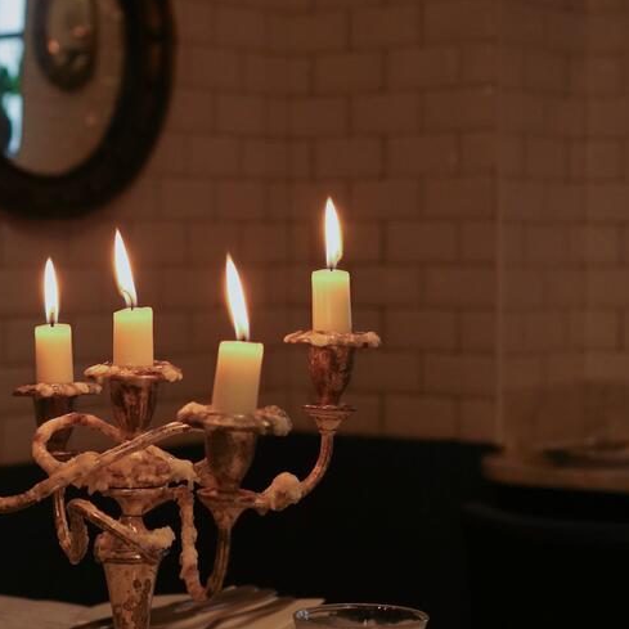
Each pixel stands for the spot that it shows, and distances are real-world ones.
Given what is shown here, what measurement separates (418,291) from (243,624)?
2.03 metres

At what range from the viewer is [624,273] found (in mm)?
3998

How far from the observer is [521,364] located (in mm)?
3791

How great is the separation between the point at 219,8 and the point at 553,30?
0.74m

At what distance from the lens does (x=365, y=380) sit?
384 centimetres

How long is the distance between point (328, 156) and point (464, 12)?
0.45 m

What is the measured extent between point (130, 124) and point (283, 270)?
0.60 meters

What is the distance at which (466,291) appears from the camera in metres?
3.73

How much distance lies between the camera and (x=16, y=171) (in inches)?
128

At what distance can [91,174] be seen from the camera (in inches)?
135

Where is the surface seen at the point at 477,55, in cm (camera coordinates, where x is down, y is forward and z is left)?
(-55, 371, -34)

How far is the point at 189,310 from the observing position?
3717 mm

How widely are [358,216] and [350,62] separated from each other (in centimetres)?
34

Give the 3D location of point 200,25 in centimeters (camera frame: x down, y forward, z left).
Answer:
(-62, 373, 24)

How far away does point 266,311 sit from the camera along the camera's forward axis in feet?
12.9

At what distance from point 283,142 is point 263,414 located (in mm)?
2839

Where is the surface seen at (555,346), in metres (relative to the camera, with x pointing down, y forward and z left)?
(0.07, 3.92, -0.54)

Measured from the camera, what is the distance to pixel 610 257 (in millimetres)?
4018
